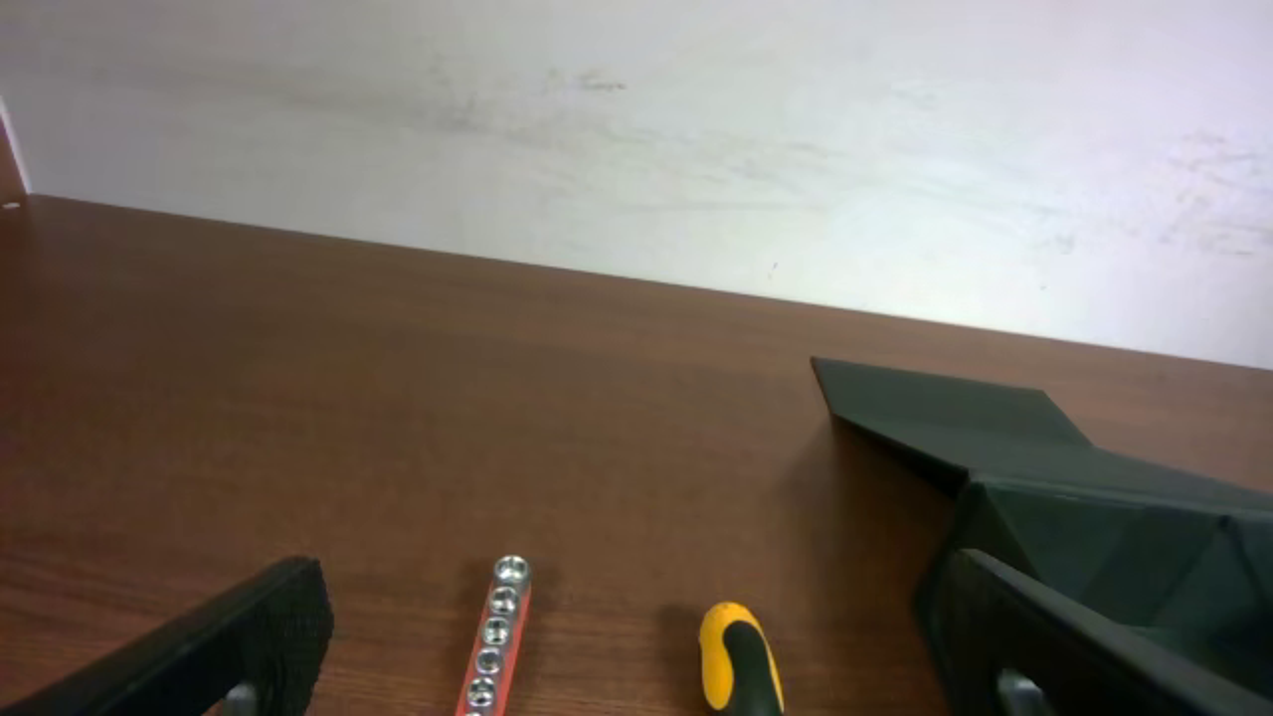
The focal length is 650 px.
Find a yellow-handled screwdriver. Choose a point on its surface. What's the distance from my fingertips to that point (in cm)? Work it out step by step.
Where the fingertips would meet: at (632, 588), depth: about 9.5 cm
Yellow-handled screwdriver: at (740, 667), depth: about 24.3 cm
Forward = object depth - fingertip depth = 24.3 - 9.5 = 14.8 cm
Right of the fingertips: about 3.9 cm
Down from the fingertips: about 8.3 cm
Straight-line distance = sqrt(forward^2 + right^2 + down^2) = sqrt(14.8^2 + 3.9^2 + 8.3^2) = 17.4 cm
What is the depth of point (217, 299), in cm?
47.6
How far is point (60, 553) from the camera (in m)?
0.27
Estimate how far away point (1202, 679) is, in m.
0.06
